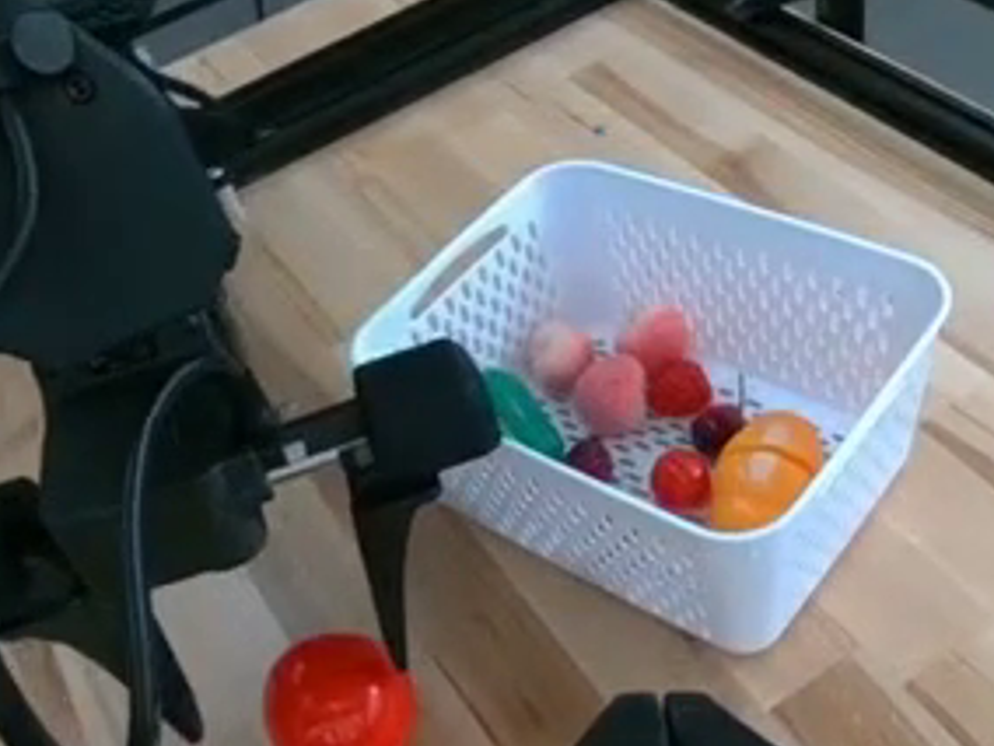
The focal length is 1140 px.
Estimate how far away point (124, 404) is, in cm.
30.5
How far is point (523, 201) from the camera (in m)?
0.49
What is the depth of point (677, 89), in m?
0.67
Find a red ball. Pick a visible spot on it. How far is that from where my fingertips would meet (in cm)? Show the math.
Where the fingertips would meet: pixel (676, 738), depth: about 10.9 cm
Red ball: pixel (337, 695), depth: about 40.0 cm
Ahead = object depth - fingertip depth = 40.0 - 10.9 = 29.1 cm
Right of the fingertips: about -9.1 cm
Down from the fingertips: about 3.4 cm
Distance = sqrt(ahead^2 + right^2 + down^2) = sqrt(29.1^2 + (-9.1)^2 + 3.4^2) = 30.7 cm
